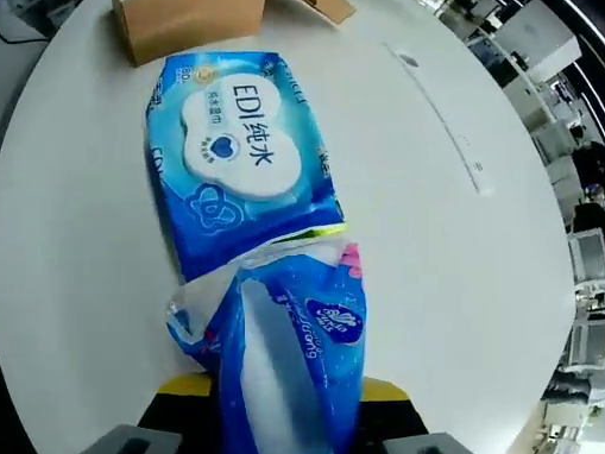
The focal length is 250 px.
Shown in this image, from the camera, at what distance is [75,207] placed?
134mm

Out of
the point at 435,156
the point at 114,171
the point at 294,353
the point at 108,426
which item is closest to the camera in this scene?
the point at 294,353

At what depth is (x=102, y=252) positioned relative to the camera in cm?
13.4

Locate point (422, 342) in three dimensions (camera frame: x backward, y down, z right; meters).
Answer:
(-0.187, 0.098, 0.108)

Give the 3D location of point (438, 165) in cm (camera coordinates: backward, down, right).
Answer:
(-26.0, -7.6, 15.9)

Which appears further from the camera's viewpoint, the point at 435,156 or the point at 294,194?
the point at 435,156

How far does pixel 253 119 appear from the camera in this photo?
6.25 inches

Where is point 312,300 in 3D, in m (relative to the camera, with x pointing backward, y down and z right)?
(-0.080, 0.024, 0.003)

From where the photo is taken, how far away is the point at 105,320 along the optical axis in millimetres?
121

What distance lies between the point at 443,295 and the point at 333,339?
0.19 m

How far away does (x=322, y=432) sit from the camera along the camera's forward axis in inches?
2.28

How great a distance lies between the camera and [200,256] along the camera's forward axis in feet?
0.42

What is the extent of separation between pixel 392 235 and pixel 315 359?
0.16m

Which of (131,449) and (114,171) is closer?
(131,449)

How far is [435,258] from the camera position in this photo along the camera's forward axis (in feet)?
0.71

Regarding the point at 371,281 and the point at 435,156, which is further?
the point at 435,156

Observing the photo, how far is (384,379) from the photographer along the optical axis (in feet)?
0.55

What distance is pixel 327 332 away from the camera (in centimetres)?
7.4

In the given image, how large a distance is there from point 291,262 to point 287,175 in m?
0.08

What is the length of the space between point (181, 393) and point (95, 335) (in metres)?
0.11

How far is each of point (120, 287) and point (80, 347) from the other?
0.06 meters

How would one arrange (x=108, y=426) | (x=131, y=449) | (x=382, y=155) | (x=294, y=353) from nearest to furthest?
1. (x=131, y=449)
2. (x=294, y=353)
3. (x=108, y=426)
4. (x=382, y=155)

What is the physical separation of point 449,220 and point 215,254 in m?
0.23
